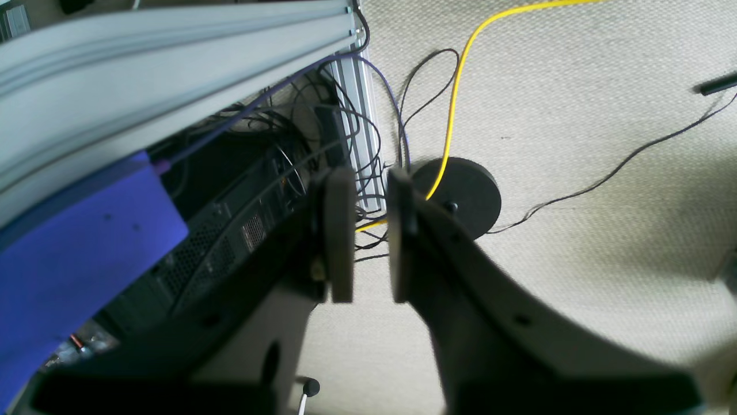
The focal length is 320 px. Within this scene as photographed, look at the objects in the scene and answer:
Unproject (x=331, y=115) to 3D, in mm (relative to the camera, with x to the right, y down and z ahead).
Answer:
(-74, -184, 628)

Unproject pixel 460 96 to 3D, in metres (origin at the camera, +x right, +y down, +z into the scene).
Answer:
(0.174, -0.211, 0.598)

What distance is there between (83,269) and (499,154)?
0.657 meters

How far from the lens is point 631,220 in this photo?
67.0 cm

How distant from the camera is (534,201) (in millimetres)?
687

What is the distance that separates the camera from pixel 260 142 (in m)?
0.676

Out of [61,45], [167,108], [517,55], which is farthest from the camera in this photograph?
[517,55]

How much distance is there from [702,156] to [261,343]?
32.80 inches

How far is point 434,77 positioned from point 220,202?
0.434 m

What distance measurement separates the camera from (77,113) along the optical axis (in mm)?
128

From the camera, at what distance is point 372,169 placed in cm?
66.1

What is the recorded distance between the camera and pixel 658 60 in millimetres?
512

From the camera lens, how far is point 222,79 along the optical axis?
0.696 ft

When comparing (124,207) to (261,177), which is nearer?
(124,207)

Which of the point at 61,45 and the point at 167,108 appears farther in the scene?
the point at 167,108

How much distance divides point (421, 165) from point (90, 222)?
0.615 m

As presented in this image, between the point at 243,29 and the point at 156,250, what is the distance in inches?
6.76

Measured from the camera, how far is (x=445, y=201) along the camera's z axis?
69.2 centimetres

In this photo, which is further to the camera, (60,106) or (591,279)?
(591,279)

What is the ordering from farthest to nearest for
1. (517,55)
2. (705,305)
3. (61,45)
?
(705,305), (517,55), (61,45)

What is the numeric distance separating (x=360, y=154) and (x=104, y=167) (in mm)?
526

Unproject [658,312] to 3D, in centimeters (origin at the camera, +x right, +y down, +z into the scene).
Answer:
(73.4, 26.4, 79.0)

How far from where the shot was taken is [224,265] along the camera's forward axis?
1.699 ft
